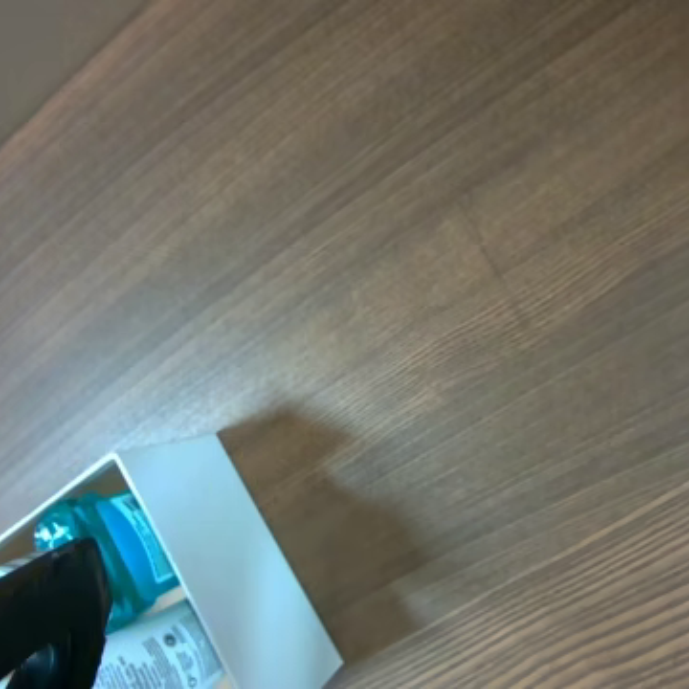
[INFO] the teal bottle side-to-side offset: 7.2 inches left
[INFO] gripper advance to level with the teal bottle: 7.9 inches
